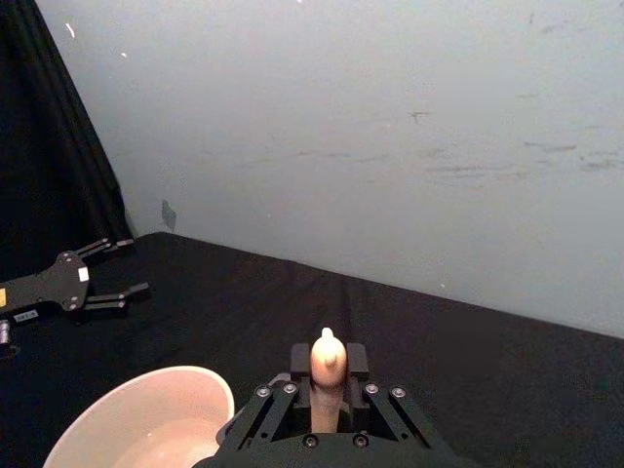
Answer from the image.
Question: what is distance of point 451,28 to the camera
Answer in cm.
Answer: 34.3

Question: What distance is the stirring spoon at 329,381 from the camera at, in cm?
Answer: 14.8

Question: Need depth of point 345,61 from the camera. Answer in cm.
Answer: 42.4

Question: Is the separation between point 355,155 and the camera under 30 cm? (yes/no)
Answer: No.

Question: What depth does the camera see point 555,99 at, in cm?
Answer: 31.7

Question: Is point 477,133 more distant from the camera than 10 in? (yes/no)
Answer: Yes.

